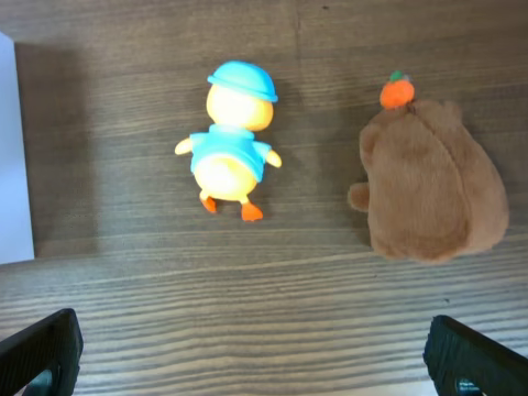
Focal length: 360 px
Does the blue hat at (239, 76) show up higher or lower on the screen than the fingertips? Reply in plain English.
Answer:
The blue hat at (239, 76) is higher in the photo.
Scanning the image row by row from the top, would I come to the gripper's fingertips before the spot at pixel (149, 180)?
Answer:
No.
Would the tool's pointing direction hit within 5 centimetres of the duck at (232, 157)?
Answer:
yes
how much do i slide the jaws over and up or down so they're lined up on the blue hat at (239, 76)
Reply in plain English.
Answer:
Needs 1.6 centimetres left and 4.4 centimetres up to point at the blue hat at (239, 76).
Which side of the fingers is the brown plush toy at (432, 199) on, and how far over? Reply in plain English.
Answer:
Close to 10.1 centimetres right.
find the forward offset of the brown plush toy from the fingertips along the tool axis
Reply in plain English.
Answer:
11.9 centimetres more.
